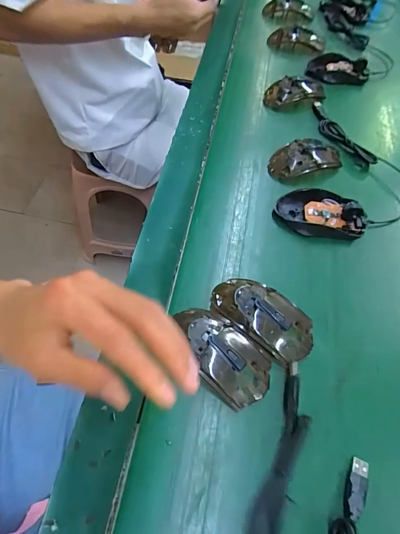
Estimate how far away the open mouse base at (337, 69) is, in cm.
58.0
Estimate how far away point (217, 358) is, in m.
0.292
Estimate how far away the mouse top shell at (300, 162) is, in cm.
45.0
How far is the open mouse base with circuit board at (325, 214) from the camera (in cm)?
40.5
